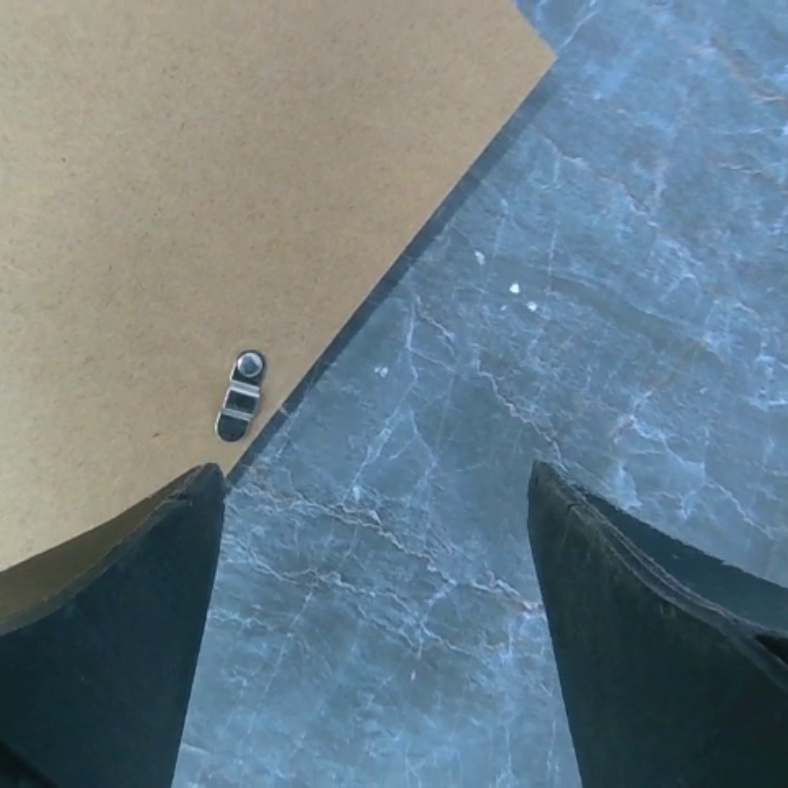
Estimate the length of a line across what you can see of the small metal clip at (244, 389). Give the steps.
Real size ≈ 2.3 cm
Edge pixels: (229, 440), (256, 352)
Apparent size = sqrt((256 - 229)^2 + (440 - 352)^2) = 92 px
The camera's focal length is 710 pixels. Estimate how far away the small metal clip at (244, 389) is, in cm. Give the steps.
Distance from the camera = focal length * real size / apparent size = 710 * 2.3 / 92 = 17.7 cm
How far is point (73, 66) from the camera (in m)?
0.171
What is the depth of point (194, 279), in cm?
17.7
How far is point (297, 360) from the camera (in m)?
0.183
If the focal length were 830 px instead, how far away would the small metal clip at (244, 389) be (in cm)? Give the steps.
Distance from the camera = focal length * real size / apparent size = 830 * 2.3 / 92 = 20.7 cm
